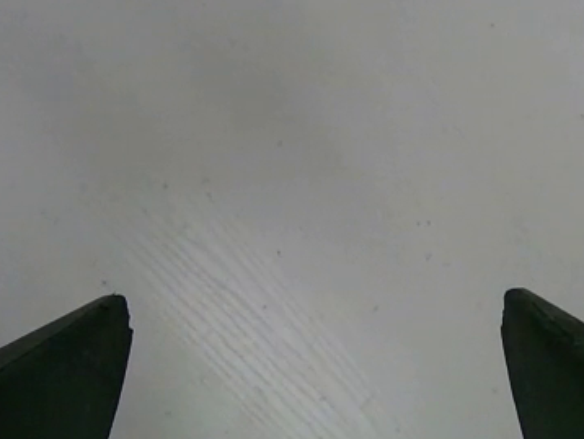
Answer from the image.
distance camera to the spot at pixel (93,43) = 0.31 metres
the spot at pixel (113,376) observed depth = 0.14 metres
the spot at pixel (490,23) camera range = 0.40 metres
closer: the spot at pixel (119,366) or the spot at pixel (405,379) = the spot at pixel (119,366)
